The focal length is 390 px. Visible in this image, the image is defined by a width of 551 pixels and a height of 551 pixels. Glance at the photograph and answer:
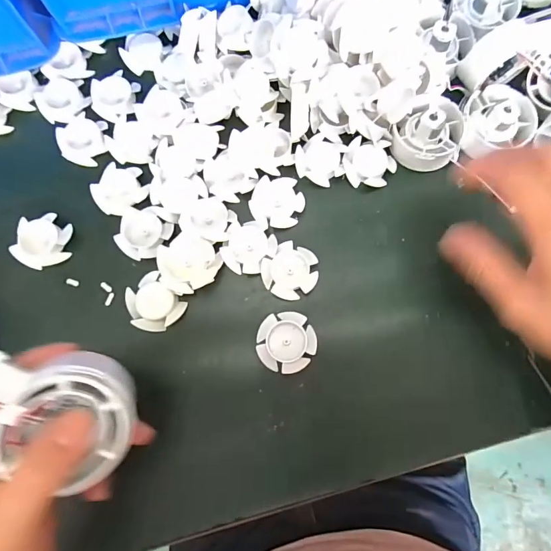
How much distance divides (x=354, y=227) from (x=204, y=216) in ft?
0.378

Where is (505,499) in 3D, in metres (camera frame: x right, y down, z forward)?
(0.541, 0.522, 0.913)

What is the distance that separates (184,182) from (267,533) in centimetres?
35.3

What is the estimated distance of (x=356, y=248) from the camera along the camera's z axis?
29.5 cm

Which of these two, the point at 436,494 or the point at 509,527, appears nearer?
the point at 436,494

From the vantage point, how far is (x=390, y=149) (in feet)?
0.988

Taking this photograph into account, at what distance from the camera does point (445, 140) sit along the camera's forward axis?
0.291 metres

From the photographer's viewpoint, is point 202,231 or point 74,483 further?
point 202,231

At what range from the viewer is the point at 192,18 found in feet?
0.966

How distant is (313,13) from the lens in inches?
11.16

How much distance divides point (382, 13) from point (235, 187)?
16.9 centimetres

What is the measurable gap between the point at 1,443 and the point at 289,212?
8.44 inches

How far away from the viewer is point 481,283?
8.54 inches

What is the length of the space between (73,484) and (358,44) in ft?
1.050

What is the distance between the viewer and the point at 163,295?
28.6 cm

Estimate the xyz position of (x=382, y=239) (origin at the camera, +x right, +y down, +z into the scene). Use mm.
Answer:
(83, -29, 296)

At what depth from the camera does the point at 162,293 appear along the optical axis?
0.286 metres

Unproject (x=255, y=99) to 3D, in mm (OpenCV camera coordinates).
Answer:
(-15, -139, 300)

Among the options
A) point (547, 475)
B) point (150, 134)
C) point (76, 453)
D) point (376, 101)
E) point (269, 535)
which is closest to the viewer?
point (76, 453)

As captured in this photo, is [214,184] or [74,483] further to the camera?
[214,184]

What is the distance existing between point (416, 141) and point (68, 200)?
0.276 m

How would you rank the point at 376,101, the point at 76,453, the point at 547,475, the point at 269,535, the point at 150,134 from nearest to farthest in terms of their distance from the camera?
the point at 76,453 → the point at 376,101 → the point at 150,134 → the point at 269,535 → the point at 547,475

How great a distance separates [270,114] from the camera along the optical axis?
0.307 m
